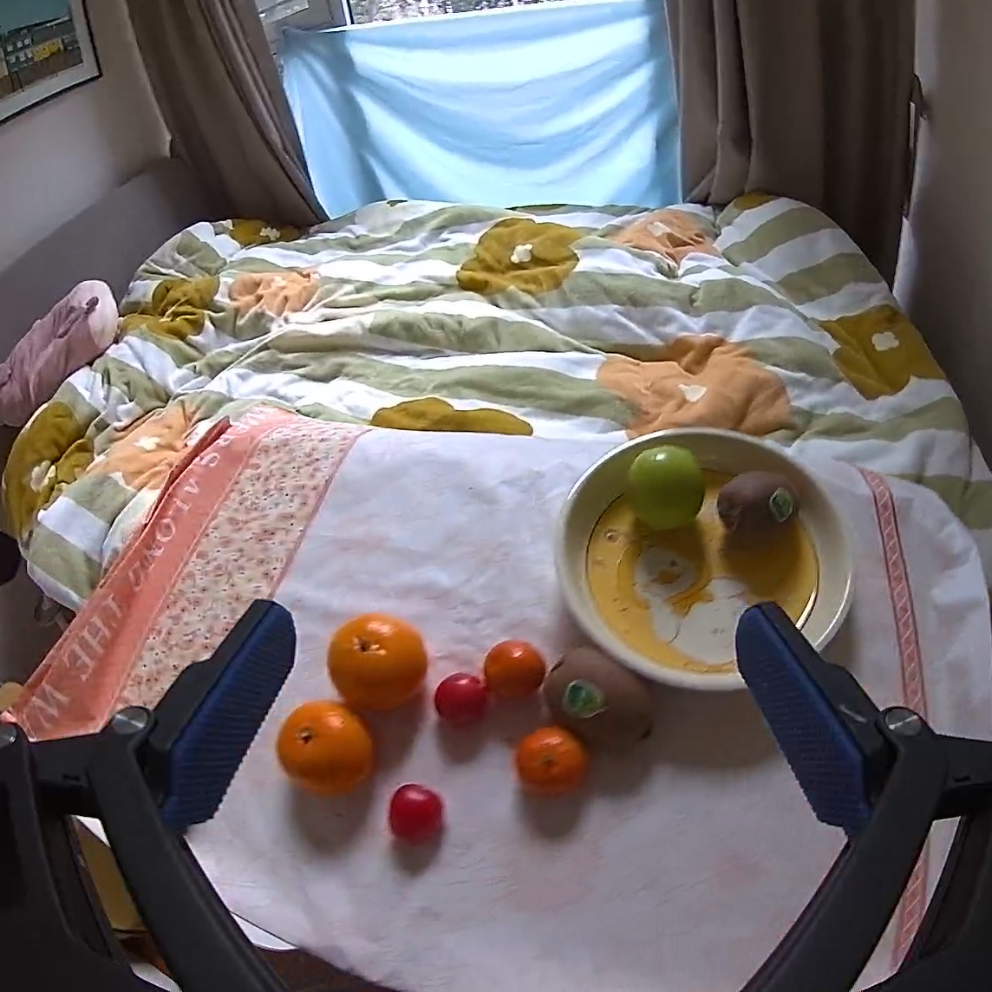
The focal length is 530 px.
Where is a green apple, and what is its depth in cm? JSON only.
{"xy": [662, 480], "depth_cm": 33.6}
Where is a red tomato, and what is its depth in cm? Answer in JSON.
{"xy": [416, 810], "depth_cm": 23.3}
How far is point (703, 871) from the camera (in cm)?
20.4
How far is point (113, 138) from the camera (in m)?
1.060
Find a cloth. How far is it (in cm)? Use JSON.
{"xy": [527, 105], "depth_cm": 125.7}
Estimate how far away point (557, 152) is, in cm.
133.6
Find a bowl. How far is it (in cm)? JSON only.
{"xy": [729, 453], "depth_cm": 37.6}
